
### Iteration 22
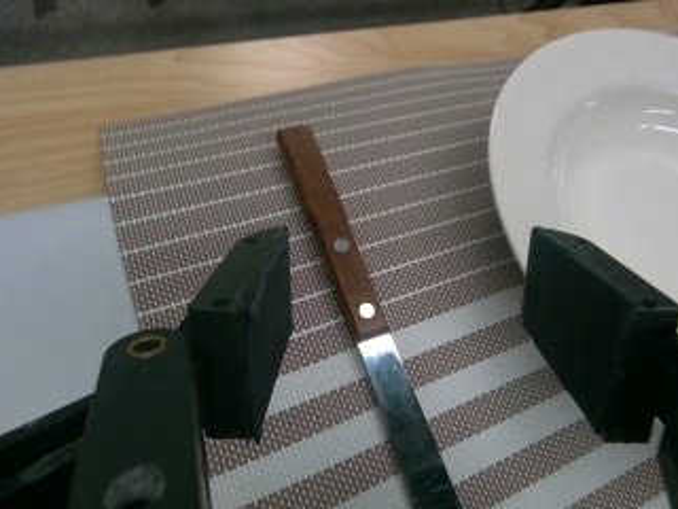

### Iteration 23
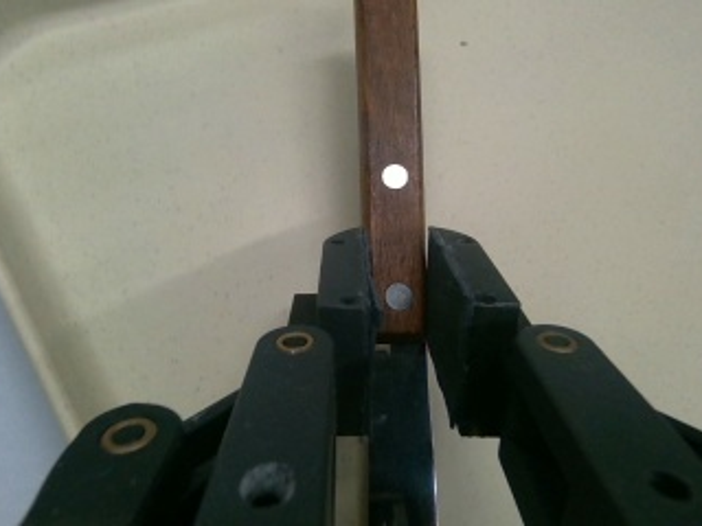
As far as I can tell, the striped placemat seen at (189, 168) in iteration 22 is 21 cm from the camera.
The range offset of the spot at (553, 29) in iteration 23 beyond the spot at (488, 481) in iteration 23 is 6 cm.
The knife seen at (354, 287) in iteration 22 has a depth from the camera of 18 cm.
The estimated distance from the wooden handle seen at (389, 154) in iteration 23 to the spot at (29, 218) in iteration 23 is 8 cm.
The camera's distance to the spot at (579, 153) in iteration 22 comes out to 22 cm.
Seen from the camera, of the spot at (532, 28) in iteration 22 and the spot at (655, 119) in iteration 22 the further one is the spot at (532, 28) in iteration 22.
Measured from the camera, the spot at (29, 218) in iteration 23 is 11 cm away.
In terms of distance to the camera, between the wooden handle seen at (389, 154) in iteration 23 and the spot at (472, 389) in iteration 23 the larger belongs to the wooden handle seen at (389, 154) in iteration 23.
